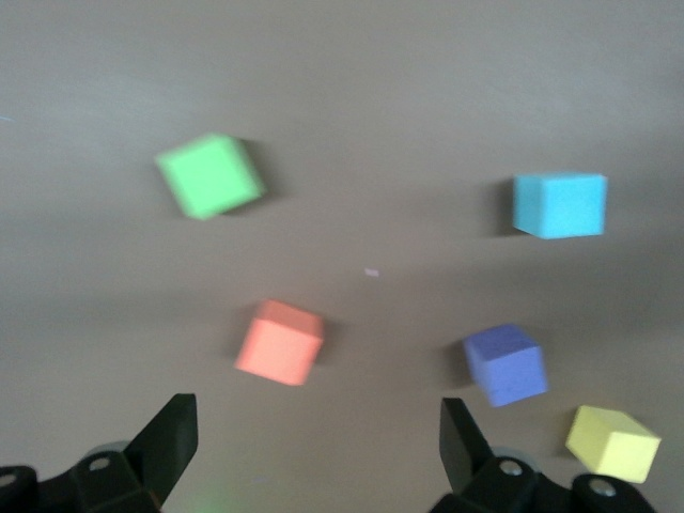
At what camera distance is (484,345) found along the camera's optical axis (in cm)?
46.3

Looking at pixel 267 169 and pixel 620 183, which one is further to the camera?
pixel 620 183

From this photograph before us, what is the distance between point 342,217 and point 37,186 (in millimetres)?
309

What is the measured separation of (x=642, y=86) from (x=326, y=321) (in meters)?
0.420

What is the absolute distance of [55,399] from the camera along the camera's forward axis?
0.476 m

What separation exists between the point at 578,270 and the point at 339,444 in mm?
359

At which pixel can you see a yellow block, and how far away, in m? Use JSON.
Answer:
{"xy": [610, 442], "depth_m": 0.471}

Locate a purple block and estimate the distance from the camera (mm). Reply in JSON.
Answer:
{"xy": [504, 364], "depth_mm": 438}

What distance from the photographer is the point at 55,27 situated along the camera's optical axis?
14.81 inches

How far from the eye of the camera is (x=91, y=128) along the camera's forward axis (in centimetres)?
40.1

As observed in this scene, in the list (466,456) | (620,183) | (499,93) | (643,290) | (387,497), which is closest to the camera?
(466,456)

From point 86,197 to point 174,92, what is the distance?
0.462ft

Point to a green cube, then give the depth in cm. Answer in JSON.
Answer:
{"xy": [211, 175], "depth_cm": 36.6}

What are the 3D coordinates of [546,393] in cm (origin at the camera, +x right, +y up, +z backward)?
(25.7, -17.0, -52.5)

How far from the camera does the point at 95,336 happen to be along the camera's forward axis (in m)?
0.459

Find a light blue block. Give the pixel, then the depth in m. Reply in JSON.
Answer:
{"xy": [559, 204], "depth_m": 0.393}

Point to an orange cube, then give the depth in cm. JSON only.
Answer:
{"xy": [279, 342], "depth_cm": 41.6}

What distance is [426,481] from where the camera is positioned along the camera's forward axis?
0.547m

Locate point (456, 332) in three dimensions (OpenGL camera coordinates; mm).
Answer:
(133, -85, -492)

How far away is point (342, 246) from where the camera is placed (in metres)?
0.453

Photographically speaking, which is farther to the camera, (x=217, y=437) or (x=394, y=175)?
(x=217, y=437)

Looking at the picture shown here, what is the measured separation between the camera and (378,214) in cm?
44.6
